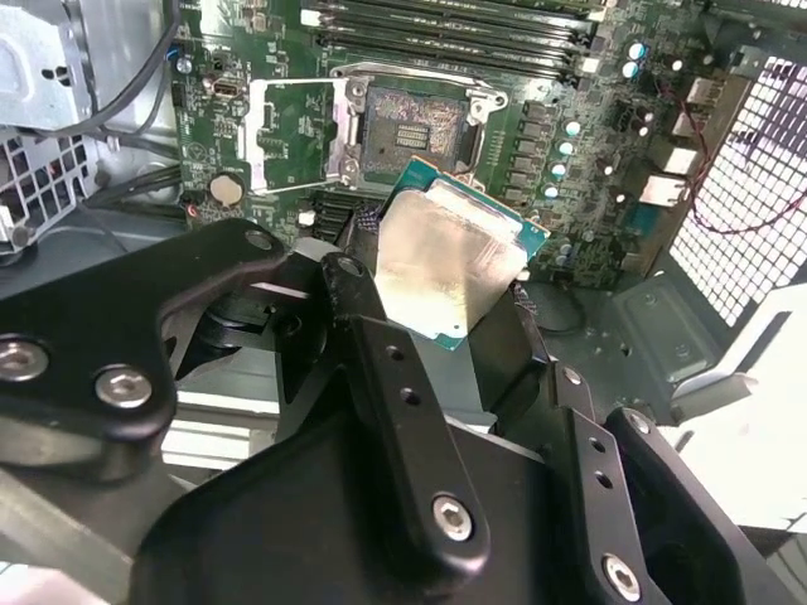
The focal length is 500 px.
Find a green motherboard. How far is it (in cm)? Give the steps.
Pixel: (309, 100)
Endpoints: (179, 144), (690, 144)
Apparent size = 690 - 179 = 511 px
Physical size ≈ 30.1 cm
Distance from the camera = focal length · physical size / apparent size = 500 · 30.1 / 511 = 29.5 cm
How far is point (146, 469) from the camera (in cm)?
6.1
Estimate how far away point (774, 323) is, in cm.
21.3
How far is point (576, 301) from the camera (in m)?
0.344
